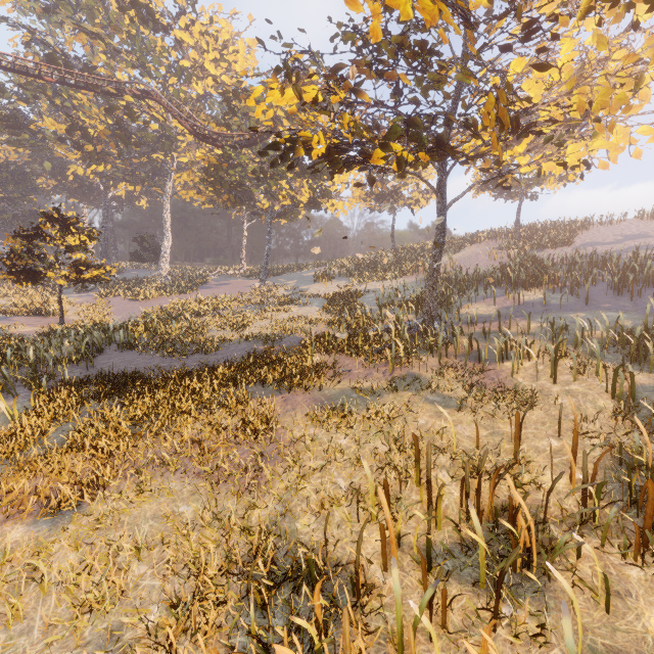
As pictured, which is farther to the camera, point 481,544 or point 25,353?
point 25,353

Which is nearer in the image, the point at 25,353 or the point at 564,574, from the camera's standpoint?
the point at 564,574

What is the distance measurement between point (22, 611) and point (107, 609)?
1.40 m

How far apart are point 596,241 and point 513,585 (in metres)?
32.1

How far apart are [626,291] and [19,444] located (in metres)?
22.2

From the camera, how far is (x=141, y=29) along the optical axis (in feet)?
137

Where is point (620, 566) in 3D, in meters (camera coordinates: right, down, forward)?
(3.65, 2.97, 4.06)

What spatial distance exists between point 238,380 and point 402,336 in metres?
5.97

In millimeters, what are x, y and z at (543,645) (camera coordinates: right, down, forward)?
(2136, 3147, 3232)

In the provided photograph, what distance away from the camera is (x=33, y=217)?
47812 mm

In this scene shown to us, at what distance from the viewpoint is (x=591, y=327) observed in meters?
10.6

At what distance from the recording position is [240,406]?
8836 millimetres

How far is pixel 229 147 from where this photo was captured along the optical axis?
27516 mm

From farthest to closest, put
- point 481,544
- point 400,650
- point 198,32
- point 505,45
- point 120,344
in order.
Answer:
point 198,32 → point 120,344 → point 505,45 → point 481,544 → point 400,650

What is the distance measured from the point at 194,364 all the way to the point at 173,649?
896 cm

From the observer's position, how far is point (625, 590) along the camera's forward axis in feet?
12.5

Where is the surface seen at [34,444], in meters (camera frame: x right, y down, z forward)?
(-7.20, 2.88, 8.04)

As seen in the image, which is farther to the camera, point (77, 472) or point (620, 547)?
point (77, 472)

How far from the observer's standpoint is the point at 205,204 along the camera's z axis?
45.3 m

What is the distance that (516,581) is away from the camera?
4.02 metres

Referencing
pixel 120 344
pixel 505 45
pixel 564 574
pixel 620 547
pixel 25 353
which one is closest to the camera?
pixel 564 574

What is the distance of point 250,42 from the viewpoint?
134ft

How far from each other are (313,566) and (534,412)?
6134 millimetres
